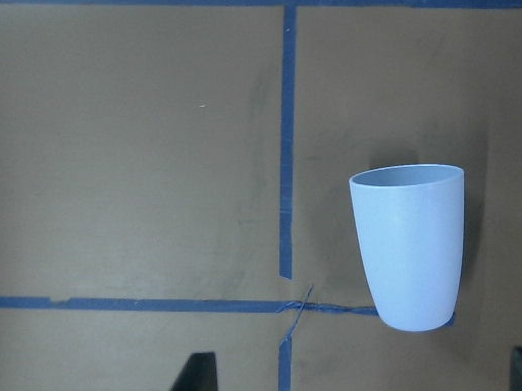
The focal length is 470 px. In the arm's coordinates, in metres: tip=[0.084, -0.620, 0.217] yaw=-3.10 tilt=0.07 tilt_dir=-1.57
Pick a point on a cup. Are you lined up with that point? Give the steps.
Cup: pixel (408, 206)
Going straight down, the gripper lands at: (342, 253)
Error right in the image ≈ 0.040 m
Error up in the image ≈ 0.041 m
Image right, in the arm's axes = (cos(yaw), sin(yaw)) = (cos(-3.10), sin(-3.10)) = (-0.999, -0.042)
Image up, in the arm's axes = (-sin(yaw), cos(yaw)) = (0.042, -0.999)
Move = error right × image right + error up × image up = 0.040 × (-0.999, -0.042) + 0.041 × (0.042, -0.999) = (-0.038, -0.043) m
Goal = tip + move = (0.084, -0.620) + (-0.038, -0.043) = (0.046, -0.663) m
Distance to move = √((-0.038)² + (-0.043)²) = 0.057 m
Lined up (within 0.02 m)? 0.057 ≥ 0.02, so no
